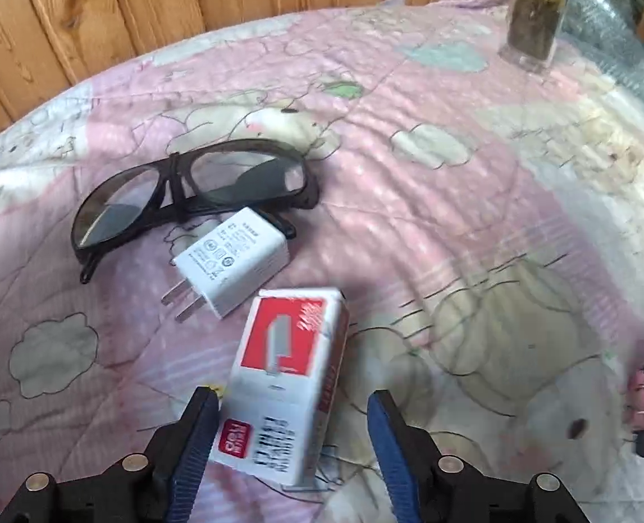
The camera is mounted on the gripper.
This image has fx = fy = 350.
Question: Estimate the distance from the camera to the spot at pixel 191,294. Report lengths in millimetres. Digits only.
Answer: 151

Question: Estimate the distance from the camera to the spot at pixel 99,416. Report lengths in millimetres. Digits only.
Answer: 117

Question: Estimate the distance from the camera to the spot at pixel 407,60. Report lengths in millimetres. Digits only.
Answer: 287

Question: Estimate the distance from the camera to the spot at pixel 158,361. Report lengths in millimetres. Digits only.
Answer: 133

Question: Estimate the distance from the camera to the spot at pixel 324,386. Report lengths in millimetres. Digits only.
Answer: 113

